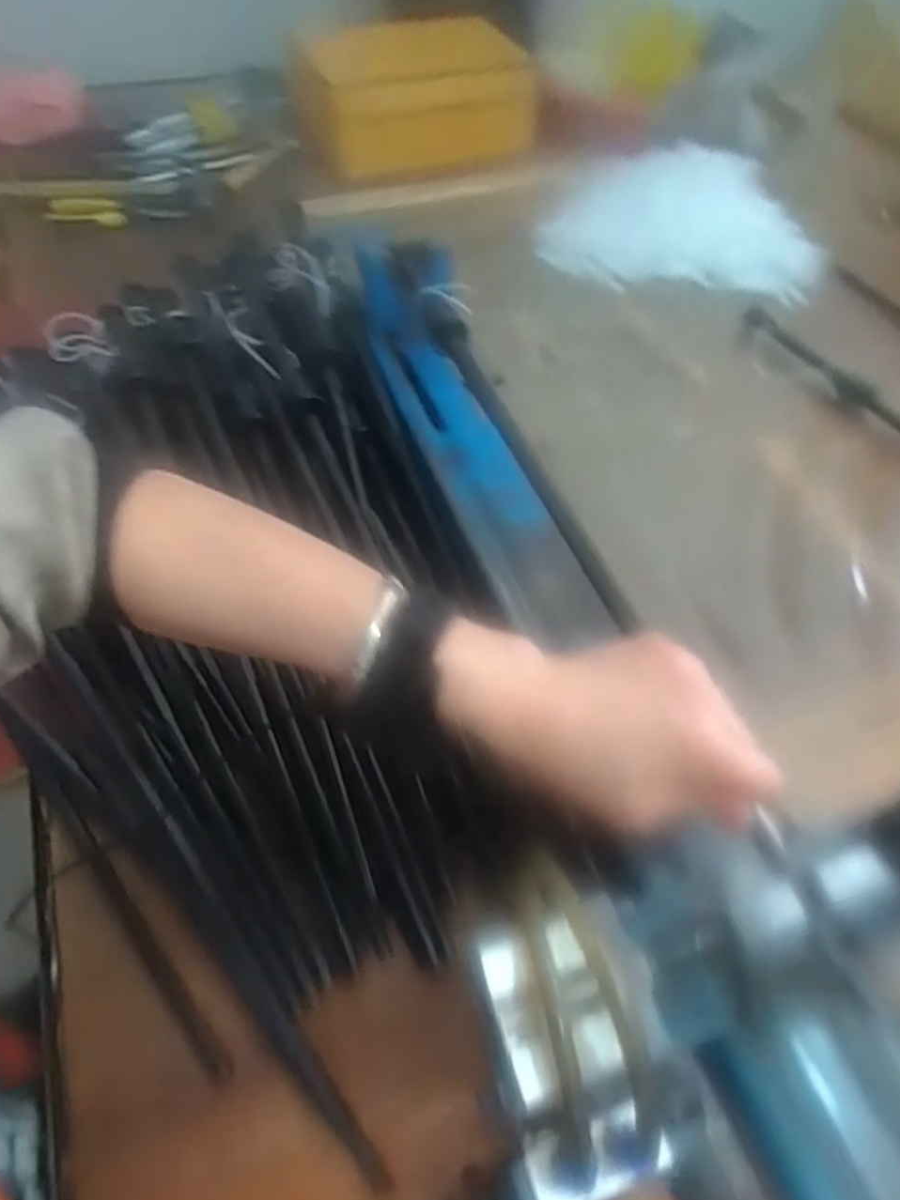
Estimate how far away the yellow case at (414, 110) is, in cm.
87.1
